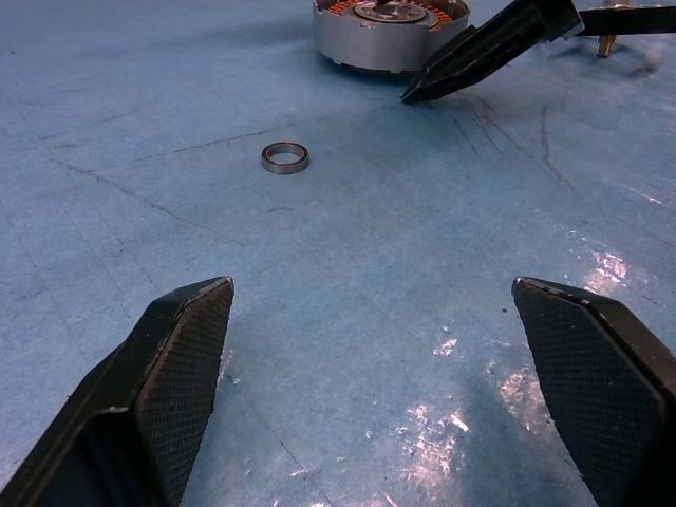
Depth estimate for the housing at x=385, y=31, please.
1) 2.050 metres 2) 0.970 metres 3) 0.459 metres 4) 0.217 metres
4) 0.217 metres

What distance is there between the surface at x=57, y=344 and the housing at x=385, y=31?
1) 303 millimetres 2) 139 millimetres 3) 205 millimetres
3) 205 millimetres

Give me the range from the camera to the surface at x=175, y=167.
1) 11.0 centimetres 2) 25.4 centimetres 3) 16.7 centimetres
3) 16.7 centimetres

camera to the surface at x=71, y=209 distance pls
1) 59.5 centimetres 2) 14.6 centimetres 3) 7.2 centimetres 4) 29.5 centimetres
2) 14.6 centimetres

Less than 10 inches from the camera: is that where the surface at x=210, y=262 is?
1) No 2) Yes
2) Yes

